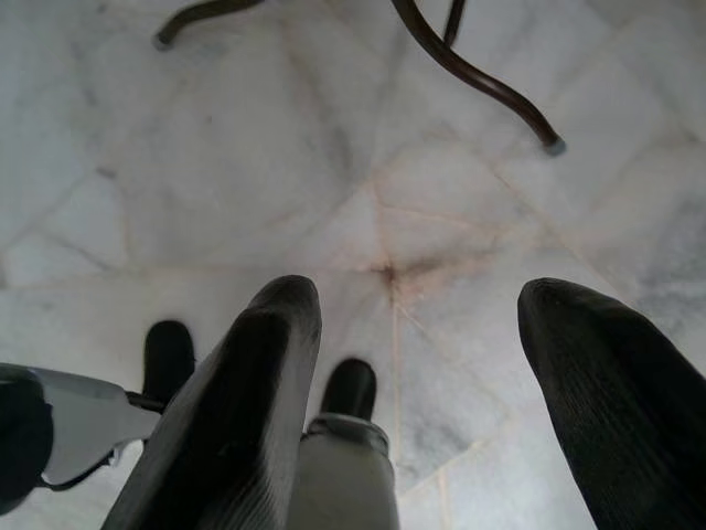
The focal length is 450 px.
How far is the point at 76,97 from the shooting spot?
731mm

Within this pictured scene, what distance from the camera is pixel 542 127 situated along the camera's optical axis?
597 mm

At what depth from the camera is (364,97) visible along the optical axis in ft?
2.222

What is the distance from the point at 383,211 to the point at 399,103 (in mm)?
170

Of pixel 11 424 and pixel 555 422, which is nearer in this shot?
pixel 555 422

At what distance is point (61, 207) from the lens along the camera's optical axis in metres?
0.683

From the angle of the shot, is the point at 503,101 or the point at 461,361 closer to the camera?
the point at 503,101

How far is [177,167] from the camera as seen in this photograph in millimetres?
681

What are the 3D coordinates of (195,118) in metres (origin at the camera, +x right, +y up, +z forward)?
(-0.246, 0.224, 0.691)

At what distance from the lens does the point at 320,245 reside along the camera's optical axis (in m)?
0.654

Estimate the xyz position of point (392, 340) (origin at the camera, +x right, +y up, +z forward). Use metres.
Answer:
(0.056, -0.112, 0.634)

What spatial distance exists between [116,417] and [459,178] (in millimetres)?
526

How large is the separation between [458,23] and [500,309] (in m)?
0.386

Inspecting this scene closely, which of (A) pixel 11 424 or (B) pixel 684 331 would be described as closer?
(A) pixel 11 424

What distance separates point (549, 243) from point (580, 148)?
0.152 m

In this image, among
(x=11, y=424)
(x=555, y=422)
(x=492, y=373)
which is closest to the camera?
(x=555, y=422)

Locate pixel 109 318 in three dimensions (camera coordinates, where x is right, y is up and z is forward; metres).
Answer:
(-0.361, -0.084, 0.656)

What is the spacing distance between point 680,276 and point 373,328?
1.471 ft

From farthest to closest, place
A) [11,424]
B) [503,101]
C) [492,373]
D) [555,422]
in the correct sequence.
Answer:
1. [492,373]
2. [503,101]
3. [11,424]
4. [555,422]

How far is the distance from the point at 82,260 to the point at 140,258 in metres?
0.092

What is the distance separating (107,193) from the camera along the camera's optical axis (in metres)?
0.682

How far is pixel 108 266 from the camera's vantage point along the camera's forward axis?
0.666 meters

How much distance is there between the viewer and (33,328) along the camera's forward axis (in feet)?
2.162
